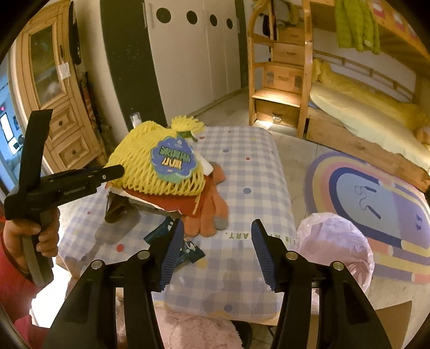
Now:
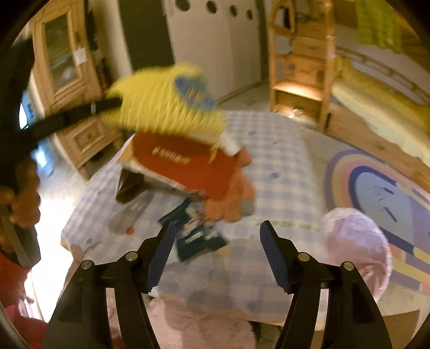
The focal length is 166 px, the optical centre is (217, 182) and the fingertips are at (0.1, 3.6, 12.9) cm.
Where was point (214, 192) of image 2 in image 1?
[191, 211]
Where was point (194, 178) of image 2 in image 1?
[173, 200]
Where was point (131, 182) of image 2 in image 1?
[117, 203]
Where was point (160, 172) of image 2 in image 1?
[143, 196]
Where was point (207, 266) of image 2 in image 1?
[189, 276]
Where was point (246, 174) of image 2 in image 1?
[219, 191]
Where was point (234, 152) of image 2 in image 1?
[209, 171]
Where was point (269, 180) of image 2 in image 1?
[242, 196]
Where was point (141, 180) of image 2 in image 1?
[127, 201]
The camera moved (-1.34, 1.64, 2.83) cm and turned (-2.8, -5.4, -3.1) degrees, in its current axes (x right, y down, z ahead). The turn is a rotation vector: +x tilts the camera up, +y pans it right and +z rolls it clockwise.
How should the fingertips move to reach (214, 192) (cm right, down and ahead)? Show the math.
Match in image 1: (191, 211)
Lens distortion: small
Corrected for the turn = (191, 211) rotated by (2.8, 5.4, 3.1) degrees = (206, 201)
Disparity in y = 201 - 192 = 9 px, too small to triangulate
Estimated depth: about 21.1 cm
Right of the camera = (x - centre x) * depth / focal length = (214 - 217) * 21.1 / 166 = -0.4 cm
Down from the camera = (y - centre y) * depth / focal length = (192 - 182) * 21.1 / 166 = 1.3 cm
Offset = (right, down, depth) - fingertips = (-0.4, 1.3, 21.1) - (0.1, 3.6, 12.9) = (-0.5, -2.3, 8.2) cm
Is that point where the fingertips would close? no
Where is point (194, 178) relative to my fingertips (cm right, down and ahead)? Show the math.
Match in image 1: (173, 200)
Lens distortion: small
Corrected for the turn = (173, 200) rotated by (2.8, 5.4, 3.1) degrees = (189, 190)
Disparity in y = 190 - 178 = 12 px
Pixels from centre = 190 - 182 = 8 px
Depth = (focal length * move down - pixels from centre * move ahead) / disparity = (166 * 1.64 - 8 * 2.83) / 12 = (272.24 - 22.64) / 12 = 249.6 / 12 = 20.8 cm
Right of the camera = (x - centre x) * depth / focal length = (194 - 217) * 20.8 / 166 = -2.9 cm
Down from the camera = (y - centre y) * depth / focal length = (178 - 182) * 20.8 / 166 = -0.5 cm
Offset = (right, down, depth) - fingertips = (-2.9, -0.5, 20.8) - (0.1, 3.6, 12.9) = (-3.0, -4.1, 7.9) cm
Is that point where the fingertips would close? no
